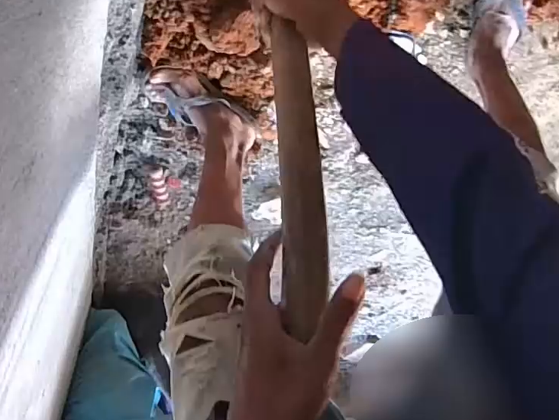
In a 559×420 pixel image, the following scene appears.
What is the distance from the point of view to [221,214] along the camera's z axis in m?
0.753

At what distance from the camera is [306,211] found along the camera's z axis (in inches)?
13.59

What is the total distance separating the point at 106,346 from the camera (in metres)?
1.182

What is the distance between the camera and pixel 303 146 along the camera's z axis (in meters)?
0.372

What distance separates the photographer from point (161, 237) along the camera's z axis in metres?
1.201

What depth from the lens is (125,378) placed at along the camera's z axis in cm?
116.6

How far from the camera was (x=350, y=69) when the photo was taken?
37.8cm

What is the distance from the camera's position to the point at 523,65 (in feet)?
2.668

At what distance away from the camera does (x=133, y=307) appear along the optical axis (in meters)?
1.378
